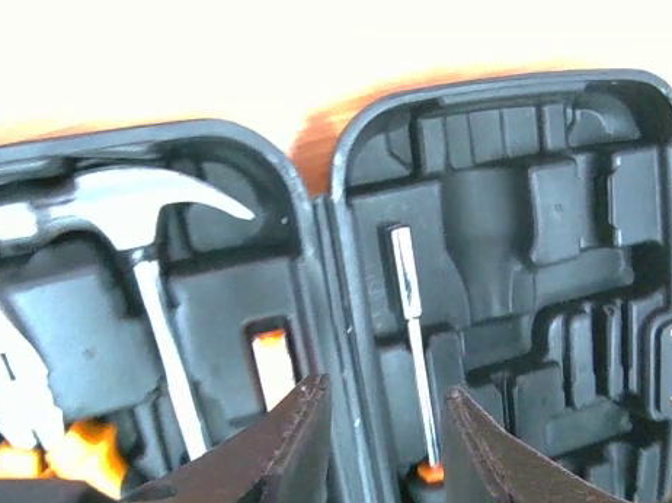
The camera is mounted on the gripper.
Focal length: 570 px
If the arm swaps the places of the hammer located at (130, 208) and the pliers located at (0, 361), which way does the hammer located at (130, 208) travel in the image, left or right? Left
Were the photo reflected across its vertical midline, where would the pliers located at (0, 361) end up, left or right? Right
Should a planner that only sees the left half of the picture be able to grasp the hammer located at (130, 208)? Yes
